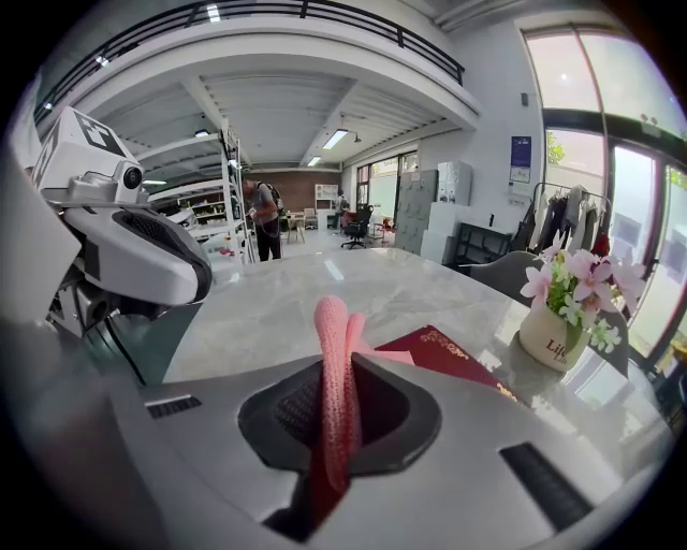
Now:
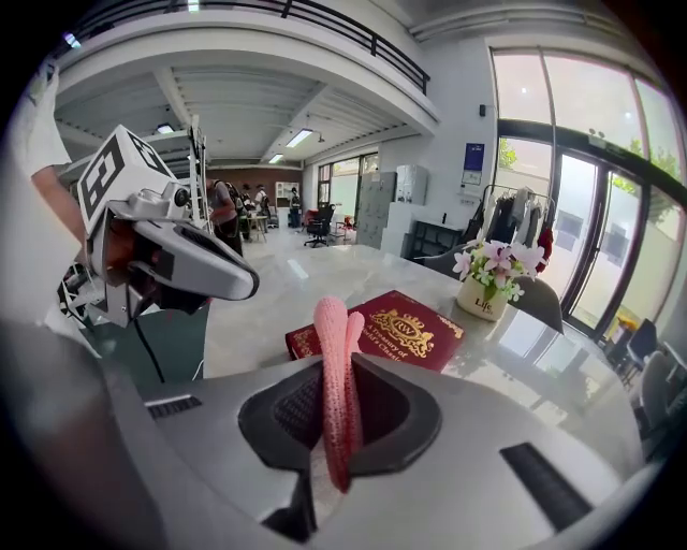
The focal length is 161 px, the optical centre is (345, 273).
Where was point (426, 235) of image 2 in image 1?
[471, 239]
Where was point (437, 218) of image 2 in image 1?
[483, 220]
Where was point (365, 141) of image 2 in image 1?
[403, 139]
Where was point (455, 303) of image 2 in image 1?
[516, 340]
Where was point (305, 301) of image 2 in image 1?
[299, 324]
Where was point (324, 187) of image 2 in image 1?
[363, 188]
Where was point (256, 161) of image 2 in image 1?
[295, 164]
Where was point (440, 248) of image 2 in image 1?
[487, 254]
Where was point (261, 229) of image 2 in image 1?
[300, 230]
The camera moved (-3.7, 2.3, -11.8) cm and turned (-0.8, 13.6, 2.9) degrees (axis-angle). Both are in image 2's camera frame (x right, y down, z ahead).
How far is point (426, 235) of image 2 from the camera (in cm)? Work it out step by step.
In image 1: (471, 239)
Lens distortion: too large to triangulate
Estimated depth ≈ 270.0 cm
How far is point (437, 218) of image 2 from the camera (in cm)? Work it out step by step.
In image 1: (483, 220)
Lens distortion: too large to triangulate
Estimated depth ≈ 259.4 cm
